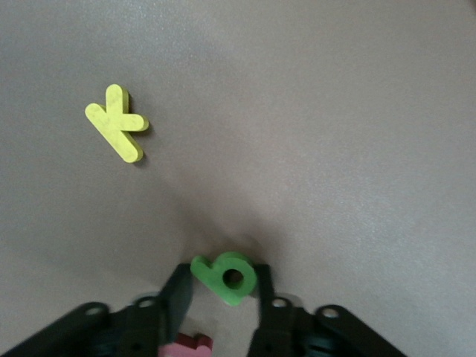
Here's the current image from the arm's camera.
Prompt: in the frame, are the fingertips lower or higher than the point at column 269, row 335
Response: higher

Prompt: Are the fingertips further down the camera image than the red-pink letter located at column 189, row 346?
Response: no

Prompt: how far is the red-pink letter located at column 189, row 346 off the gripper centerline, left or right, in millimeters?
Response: left 17

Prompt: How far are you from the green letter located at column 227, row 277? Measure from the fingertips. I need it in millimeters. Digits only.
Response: 18

